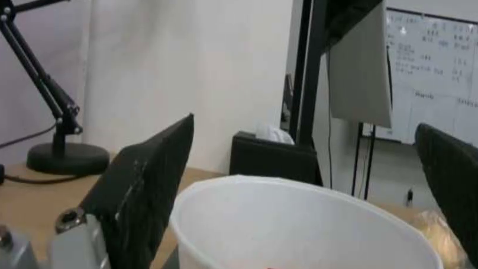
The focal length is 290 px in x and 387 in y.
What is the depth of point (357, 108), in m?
1.926
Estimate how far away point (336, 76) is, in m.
1.982
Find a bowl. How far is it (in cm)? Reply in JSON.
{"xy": [305, 251], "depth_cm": 34.8}
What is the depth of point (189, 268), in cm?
18.7
